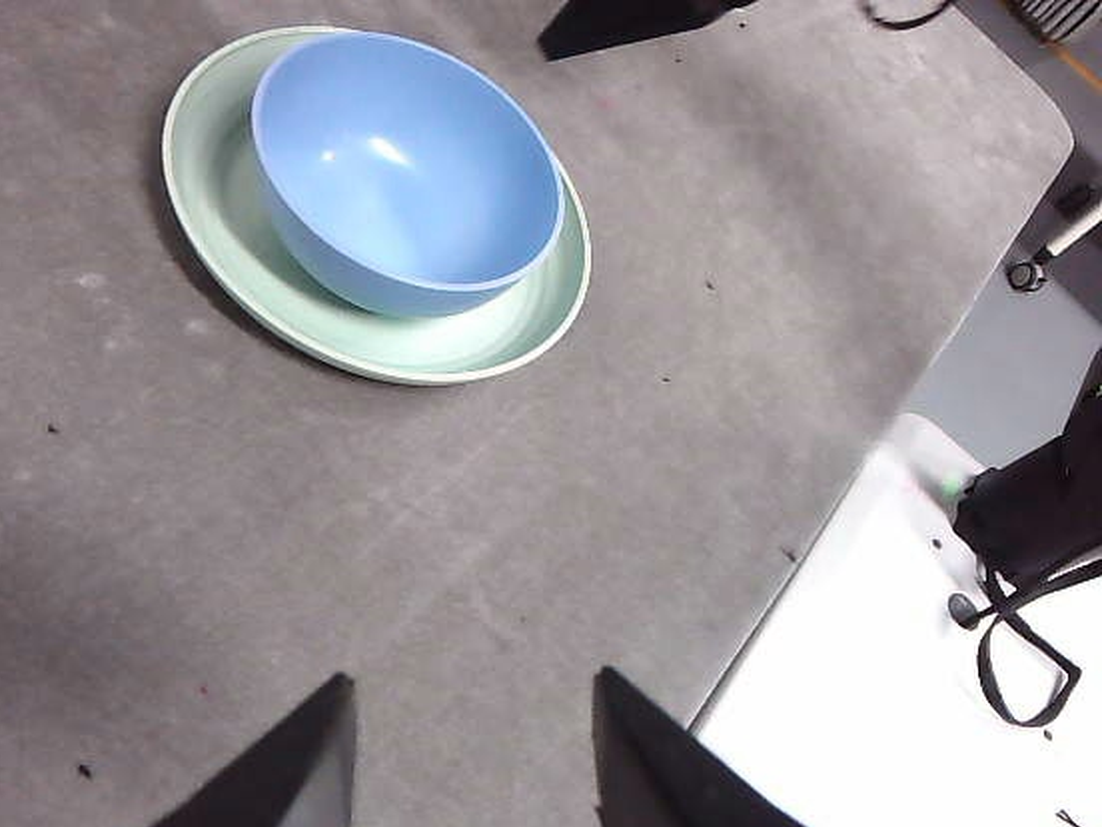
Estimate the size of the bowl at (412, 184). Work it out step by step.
True size ≈ 13.5 cm
Edges: (295, 48), (499, 293)
Apparent size = √((499 - 295)² + (293 - 48)²) = 319 px
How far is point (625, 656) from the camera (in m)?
0.38
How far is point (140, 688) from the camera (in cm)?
30.4
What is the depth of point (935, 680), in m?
0.44
